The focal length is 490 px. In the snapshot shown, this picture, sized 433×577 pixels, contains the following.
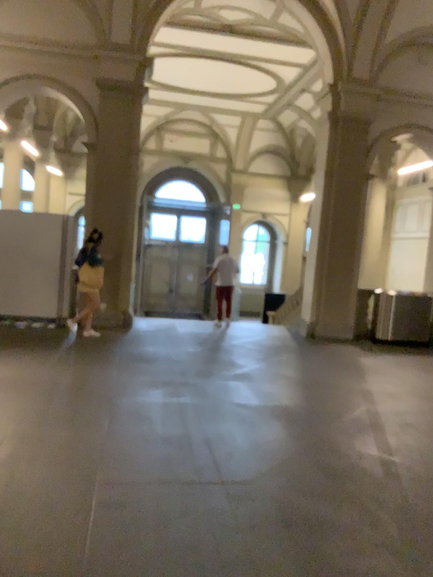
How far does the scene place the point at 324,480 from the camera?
11.0ft

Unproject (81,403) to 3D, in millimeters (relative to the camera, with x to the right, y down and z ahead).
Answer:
(-1242, 1064, 4445)

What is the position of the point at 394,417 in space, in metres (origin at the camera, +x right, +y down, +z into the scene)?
(1.75, 1.28, 4.80)

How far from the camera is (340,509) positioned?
2982 millimetres

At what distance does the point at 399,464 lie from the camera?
12.2 feet

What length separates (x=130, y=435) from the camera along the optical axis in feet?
12.6

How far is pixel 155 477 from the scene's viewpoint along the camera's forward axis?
3191 millimetres

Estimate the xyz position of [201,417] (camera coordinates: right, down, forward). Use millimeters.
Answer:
(-150, 1171, 4383)

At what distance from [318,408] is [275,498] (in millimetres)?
1948

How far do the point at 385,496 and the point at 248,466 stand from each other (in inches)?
36.7

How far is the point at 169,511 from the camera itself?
9.20 feet

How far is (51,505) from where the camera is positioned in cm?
278

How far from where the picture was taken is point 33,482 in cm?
301

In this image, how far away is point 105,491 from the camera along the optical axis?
9.75ft
